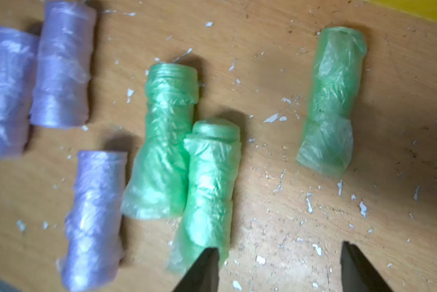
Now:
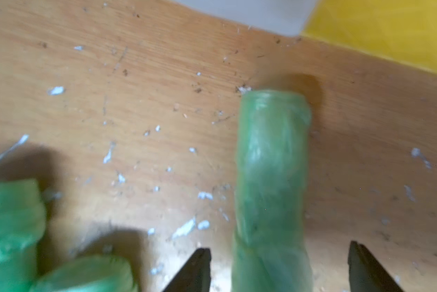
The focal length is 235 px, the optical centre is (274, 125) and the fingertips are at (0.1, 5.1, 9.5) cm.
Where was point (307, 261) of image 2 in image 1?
[353, 139]
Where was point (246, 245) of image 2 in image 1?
[313, 122]
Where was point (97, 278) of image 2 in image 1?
[225, 125]
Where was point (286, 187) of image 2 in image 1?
[343, 87]
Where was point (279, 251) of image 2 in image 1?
[334, 127]
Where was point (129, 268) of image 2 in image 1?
[239, 129]
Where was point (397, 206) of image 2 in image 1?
[427, 133]
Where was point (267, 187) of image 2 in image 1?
[330, 86]
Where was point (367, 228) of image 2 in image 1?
[398, 145]
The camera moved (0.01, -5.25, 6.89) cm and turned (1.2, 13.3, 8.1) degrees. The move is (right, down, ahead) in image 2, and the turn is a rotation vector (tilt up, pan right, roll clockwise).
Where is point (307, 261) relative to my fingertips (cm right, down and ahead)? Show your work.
Match in image 1: (353, 139)
Lens distortion: small
With the camera's turn undone = (353, 139) rotated by (-1.2, -13.3, -8.1) degrees = (297, 136)
Parallax in y = 136 − 261 = -125 px
Pixels from centre = 136 − 125 = 11 px
Depth = (focal length × move down − pixels from centre × move ahead) ÷ parallax = (235 × (-5.25) − 11 × 6.89) ÷ (-125) = (-1233.75 − 75.79) ÷ (-125) = -1309.54 ÷ (-125) = 10.5 cm
Right of the camera ≈ 1.5 cm
Down from the camera ≈ 5.7 cm
Offset = (right, down, depth) − fingertips = (1.5, 5.7, 10.5) − (0.1, 5.1, 9.5) = (1.4, 0.6, 1.0) cm
Between the fingers? maybe
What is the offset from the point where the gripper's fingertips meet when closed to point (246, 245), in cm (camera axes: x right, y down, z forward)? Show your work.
Match in image 1: (313, 122)
Lens distortion: small
With the camera's turn undone = (313, 122) rotated by (-1.2, -13.3, -8.1) degrees = (258, 125)
Parallax in y = 125 − 245 = -120 px
Pixels from centre = 125 − 125 = 0 px
Depth = (focal length × move down − pixels from centre × move ahead) ÷ parallax = (235 × (-5.25) − 0 × 6.89) ÷ (-120) = (-1233.75 − 0) ÷ (-120) = -1233.75 ÷ (-120) = 10.3 cm
Right of the camera ≈ -1.2 cm
Down from the camera ≈ 4.8 cm
Offset = (right, down, depth) − fingertips = (-1.2, 4.8, 10.3) − (0.1, 5.1, 9.5) = (-1.3, -0.3, 0.8) cm
Between the fingers? maybe
